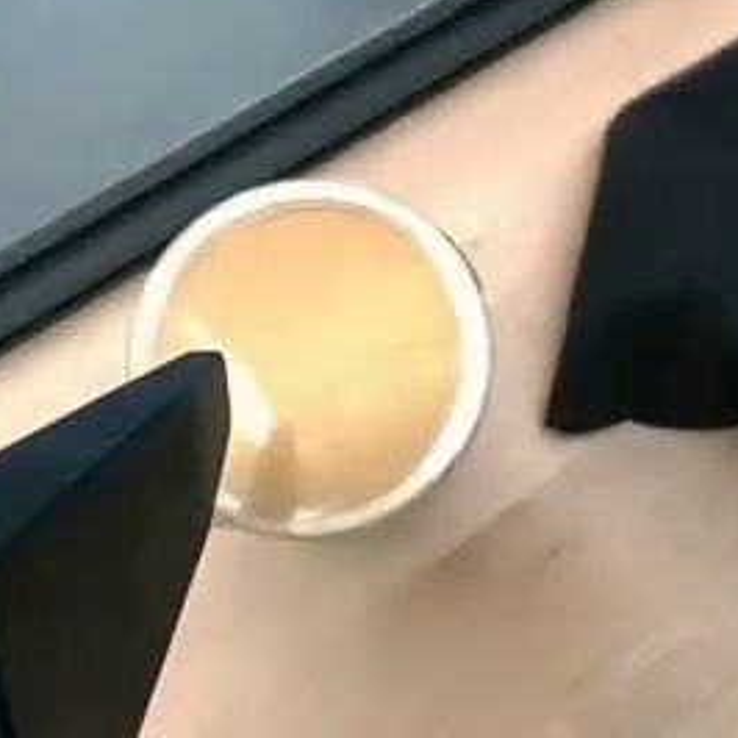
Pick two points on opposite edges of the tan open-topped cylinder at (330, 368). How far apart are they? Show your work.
Actual size ≈ 5.7 cm
Edge pixels: (224, 204), (415, 499)
Apparent size = √((415 − 224)² + (499 − 204)²) = 351 px
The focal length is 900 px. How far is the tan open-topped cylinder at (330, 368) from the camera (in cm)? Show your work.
Depth = focal length × actual size ÷ apparent size = 900 × 5.7 ÷ 351 = 14.6 cm
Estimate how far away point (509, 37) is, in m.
0.27
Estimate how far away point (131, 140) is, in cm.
121.7
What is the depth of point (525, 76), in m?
0.28
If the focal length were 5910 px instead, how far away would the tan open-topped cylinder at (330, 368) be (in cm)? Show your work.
Depth = focal length × actual size ÷ apparent size = 5910 × 5.7 ÷ 351 = 96.0 cm
